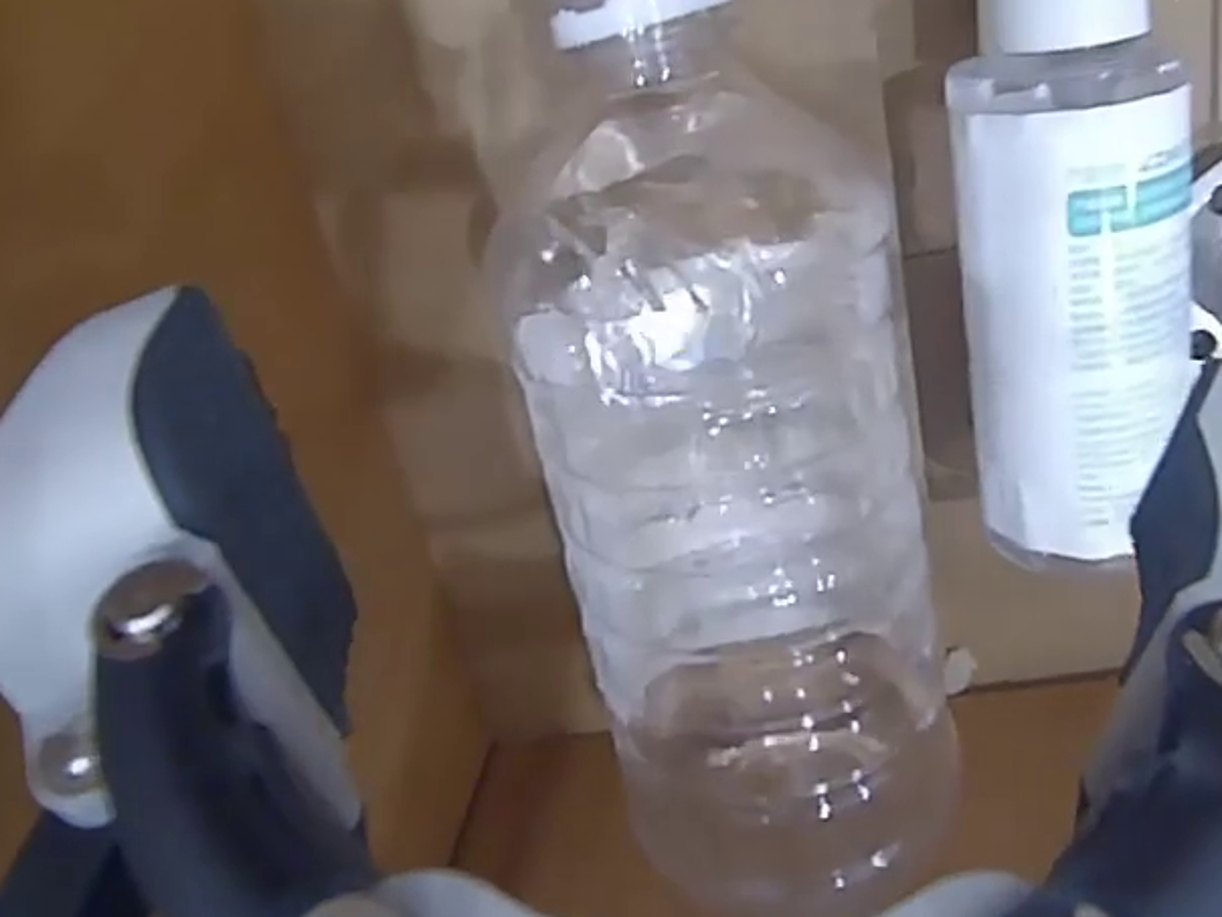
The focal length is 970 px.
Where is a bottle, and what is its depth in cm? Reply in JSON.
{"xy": [694, 268], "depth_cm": 14.1}
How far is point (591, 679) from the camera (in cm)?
23.6
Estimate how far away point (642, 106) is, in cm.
14.9
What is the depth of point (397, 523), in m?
0.21
